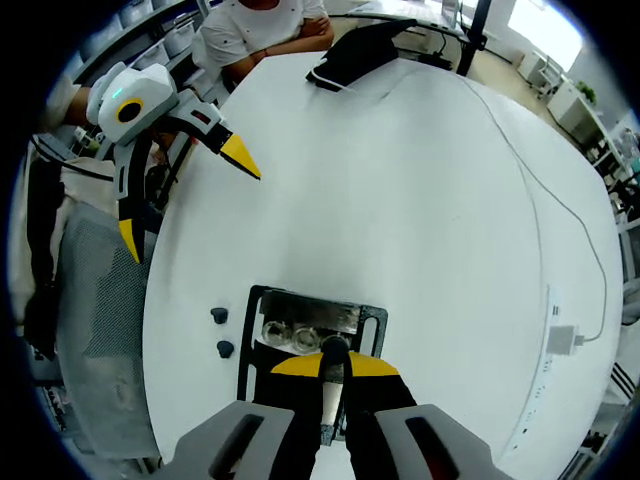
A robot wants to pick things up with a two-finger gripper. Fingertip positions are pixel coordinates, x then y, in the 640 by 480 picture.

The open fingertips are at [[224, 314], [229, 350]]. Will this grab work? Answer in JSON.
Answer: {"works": false, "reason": "finger_hits_object"}

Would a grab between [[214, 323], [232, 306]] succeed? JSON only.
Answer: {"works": true}

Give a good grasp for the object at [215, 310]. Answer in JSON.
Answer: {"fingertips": [[219, 297], [224, 333]]}

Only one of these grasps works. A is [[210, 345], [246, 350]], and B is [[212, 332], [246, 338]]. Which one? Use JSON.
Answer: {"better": "A", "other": "slips"}

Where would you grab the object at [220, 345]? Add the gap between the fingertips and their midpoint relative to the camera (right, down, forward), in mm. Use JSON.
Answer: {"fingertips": [[226, 332], [228, 364]], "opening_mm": 36, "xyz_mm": [-110, 101, 190]}

